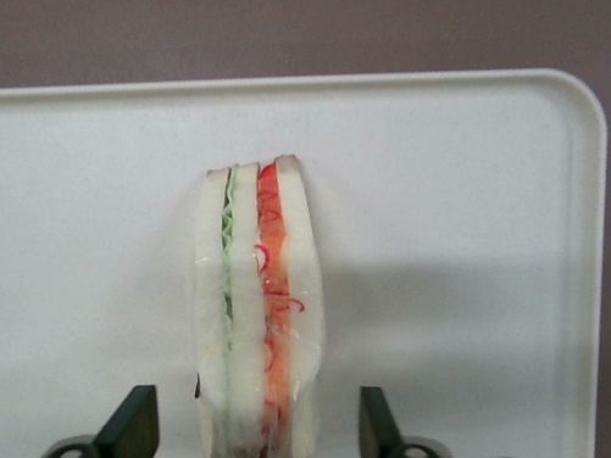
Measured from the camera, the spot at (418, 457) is 0.11 m away.
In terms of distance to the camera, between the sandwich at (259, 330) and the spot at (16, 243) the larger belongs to the spot at (16, 243).
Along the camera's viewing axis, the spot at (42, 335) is 0.24 m out.
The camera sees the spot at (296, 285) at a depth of 0.18 m.
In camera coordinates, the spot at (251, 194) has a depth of 0.20 m.
